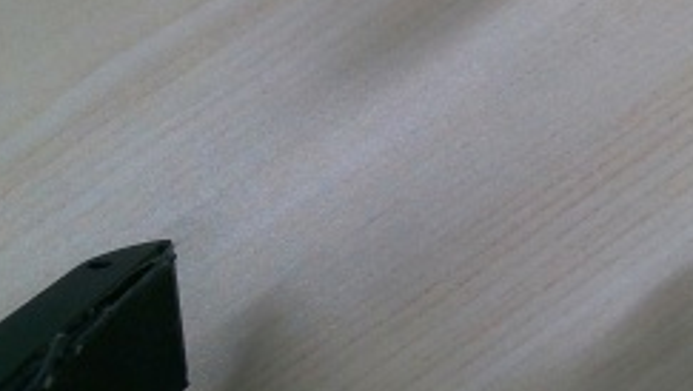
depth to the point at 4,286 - 0.12 metres
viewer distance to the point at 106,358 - 0.07 metres
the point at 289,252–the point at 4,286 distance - 0.05 metres
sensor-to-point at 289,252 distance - 0.12 metres
